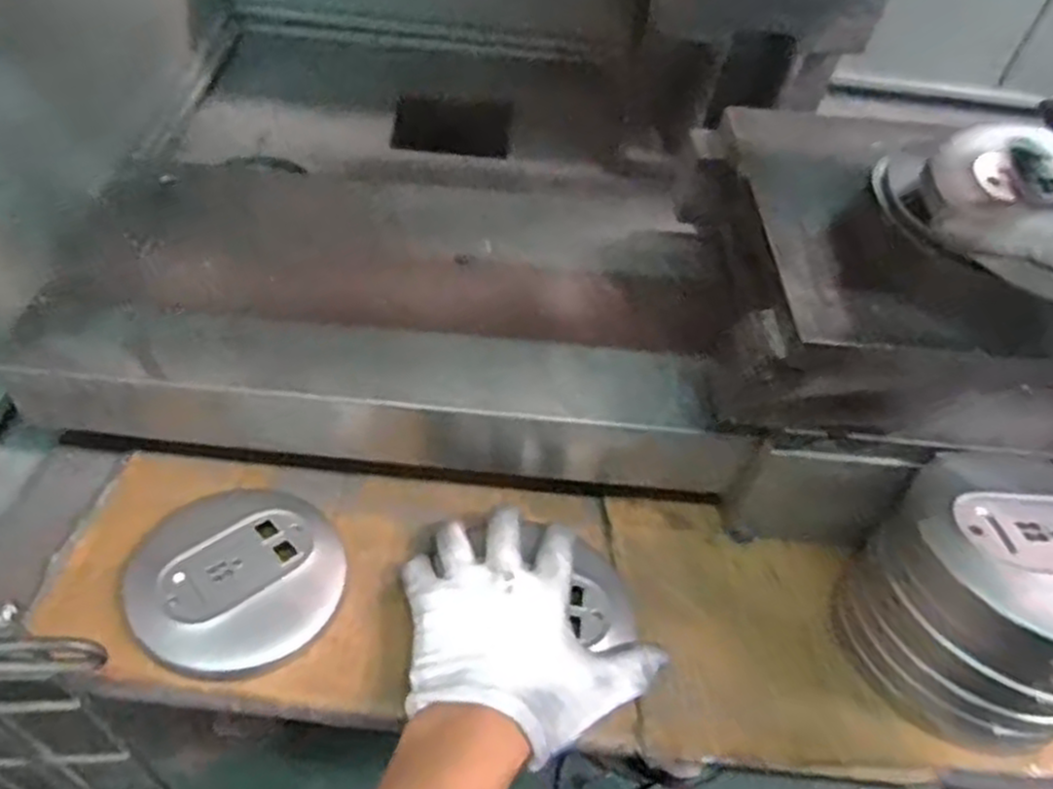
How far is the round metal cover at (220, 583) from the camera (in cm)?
48.4
